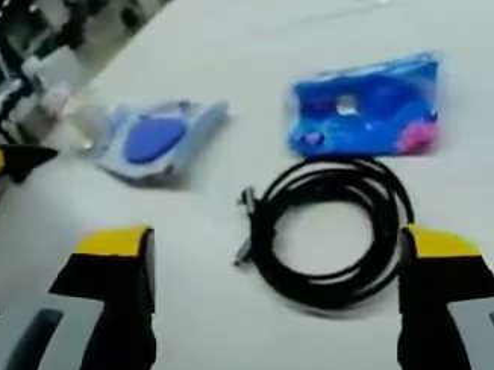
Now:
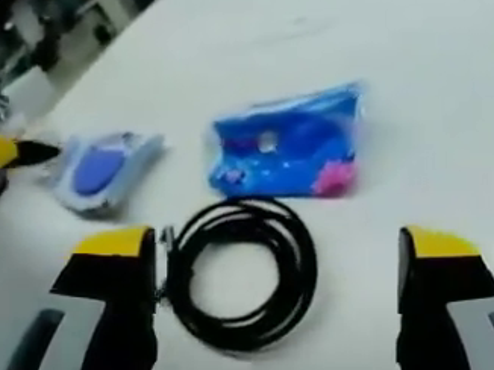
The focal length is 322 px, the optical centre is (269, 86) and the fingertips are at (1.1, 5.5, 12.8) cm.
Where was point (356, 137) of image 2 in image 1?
[438, 99]
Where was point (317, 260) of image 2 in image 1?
[408, 215]
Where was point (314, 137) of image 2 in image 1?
[395, 99]
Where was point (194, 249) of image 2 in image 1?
[277, 209]
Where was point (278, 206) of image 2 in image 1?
[371, 163]
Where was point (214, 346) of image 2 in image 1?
[301, 304]
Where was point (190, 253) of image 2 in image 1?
[272, 214]
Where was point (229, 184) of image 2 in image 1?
[309, 145]
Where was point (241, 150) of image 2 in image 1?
[319, 113]
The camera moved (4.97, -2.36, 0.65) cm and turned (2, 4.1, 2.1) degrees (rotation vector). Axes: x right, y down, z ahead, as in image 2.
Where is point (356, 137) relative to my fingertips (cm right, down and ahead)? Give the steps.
Match in image 1: (438, 99)
Lens distortion: too large to triangulate
Depth by eye ~ 22.6 cm
Right of the camera ~ 6.3 cm
Down from the camera ~ 3.7 cm
From the fingertips = (right, down, depth) - fingertips = (6.3, 3.7, 22.6) - (1.1, 5.5, 12.8) = (5.2, -1.8, 9.8) cm
Would closing now pinch that exact spot? no
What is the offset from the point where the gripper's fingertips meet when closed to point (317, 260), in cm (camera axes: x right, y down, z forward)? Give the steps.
Match in image 1: (408, 215)
Lens distortion: too large to triangulate
Depth by eye ~ 18.1 cm
Right of the camera ~ 3.0 cm
Down from the camera ~ 11.0 cm
From the fingertips = (right, down, depth) - fingertips = (3.0, 11.0, 18.1) - (1.1, 5.5, 12.8) = (1.9, 5.5, 5.3) cm
Would closing now pinch that exact spot? no
